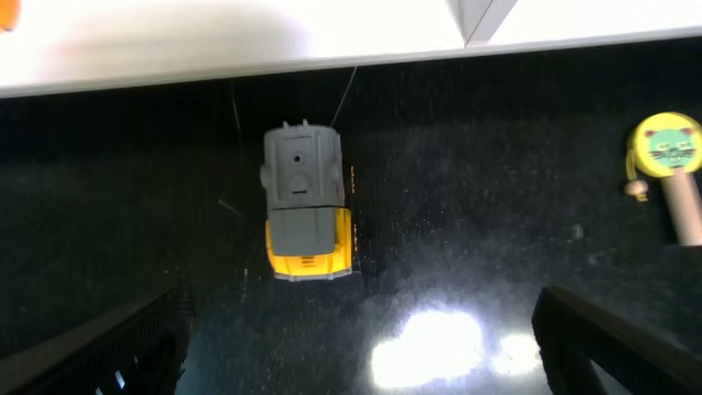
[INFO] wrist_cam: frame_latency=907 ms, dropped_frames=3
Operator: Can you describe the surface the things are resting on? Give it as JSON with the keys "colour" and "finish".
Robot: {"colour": "black", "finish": "shiny, with some scratches"}
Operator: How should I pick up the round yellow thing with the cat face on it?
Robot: Grip it gently by its handle, taking care not to snag the bead hanging at its side.
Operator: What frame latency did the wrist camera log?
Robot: 907 ms
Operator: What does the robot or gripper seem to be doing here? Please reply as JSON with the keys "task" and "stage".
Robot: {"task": "probably picking up or moving a toy", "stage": "nothing is held yet"}
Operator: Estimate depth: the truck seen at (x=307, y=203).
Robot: about 0.212 meters
